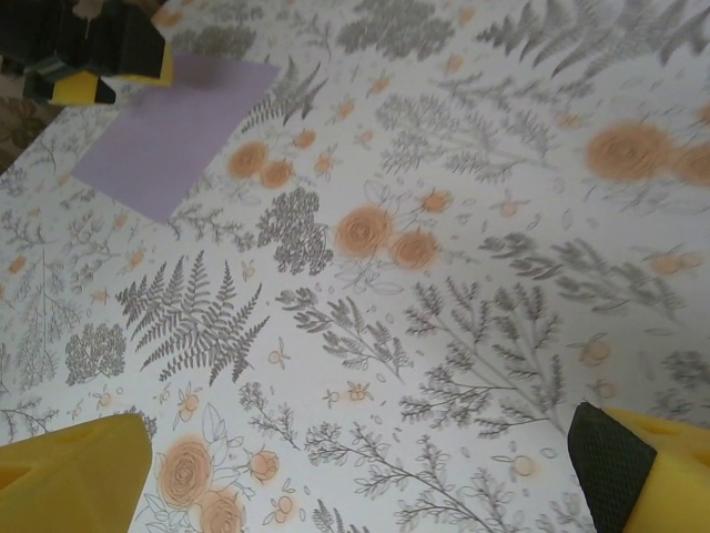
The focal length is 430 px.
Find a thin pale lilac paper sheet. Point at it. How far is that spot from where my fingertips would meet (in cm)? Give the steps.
Where the fingertips would meet: at (363, 431), depth ≈ 9.3 cm
Thin pale lilac paper sheet: at (153, 152), depth ≈ 44.6 cm
Ahead = object depth - fingertip depth = 44.6 - 9.3 = 35.3 cm
Right of the fingertips ≈ -21.4 cm
Down from the fingertips ≈ -15.3 cm
Distance = √(ahead² + right² + down²) = √(35.3² + (-21.4)² + (-15.3)²) = 44.0 cm
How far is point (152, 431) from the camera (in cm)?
29.5
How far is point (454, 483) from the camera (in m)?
0.218
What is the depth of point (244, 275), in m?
0.327
